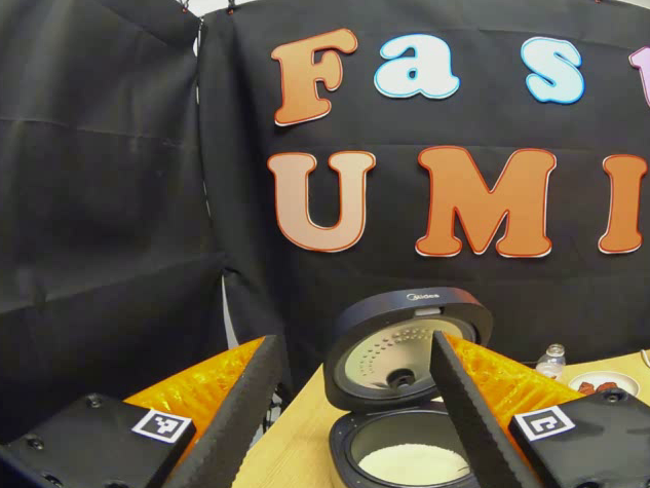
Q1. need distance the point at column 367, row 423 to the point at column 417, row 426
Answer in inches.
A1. 2.9in.

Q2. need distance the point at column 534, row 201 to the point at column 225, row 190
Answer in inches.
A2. 35.7in.

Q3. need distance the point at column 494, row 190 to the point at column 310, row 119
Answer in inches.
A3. 21.5in.

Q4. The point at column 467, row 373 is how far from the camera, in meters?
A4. 0.114m.

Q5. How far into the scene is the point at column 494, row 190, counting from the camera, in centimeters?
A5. 70.3cm.

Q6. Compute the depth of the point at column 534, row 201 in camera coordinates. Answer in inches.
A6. 26.3in.

